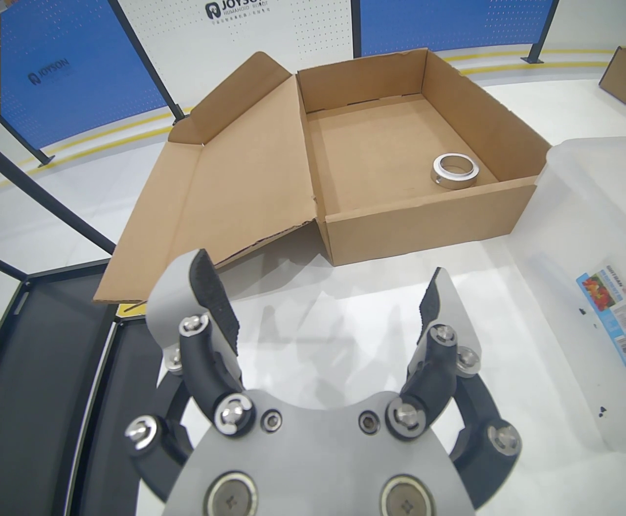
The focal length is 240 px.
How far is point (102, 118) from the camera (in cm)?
133.6
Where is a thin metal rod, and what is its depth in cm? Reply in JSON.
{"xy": [83, 228], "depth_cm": 42.2}
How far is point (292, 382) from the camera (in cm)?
18.6
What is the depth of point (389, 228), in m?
0.19
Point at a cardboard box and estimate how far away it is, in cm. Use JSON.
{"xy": [340, 145], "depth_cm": 33.2}
